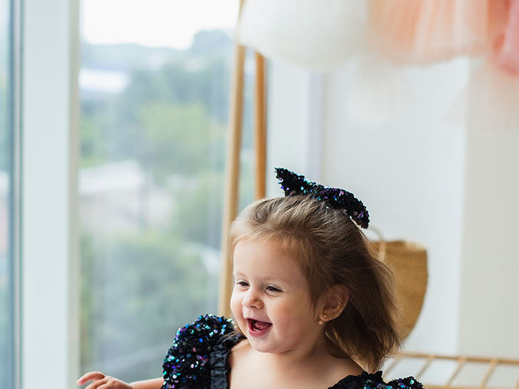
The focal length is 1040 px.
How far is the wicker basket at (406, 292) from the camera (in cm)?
278.1
